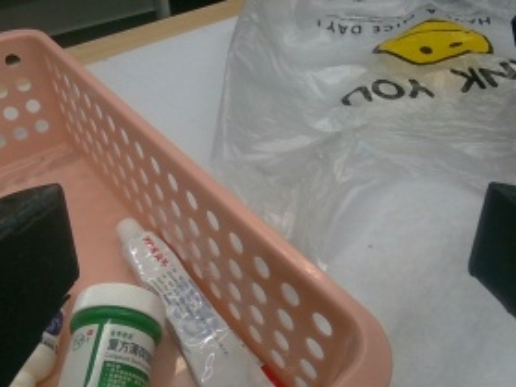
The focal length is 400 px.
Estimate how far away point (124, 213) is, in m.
0.254
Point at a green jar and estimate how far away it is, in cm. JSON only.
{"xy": [106, 376], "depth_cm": 14.9}
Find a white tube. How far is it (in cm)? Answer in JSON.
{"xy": [200, 328], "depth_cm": 18.8}
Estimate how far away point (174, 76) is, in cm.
38.2
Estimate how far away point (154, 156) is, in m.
0.180
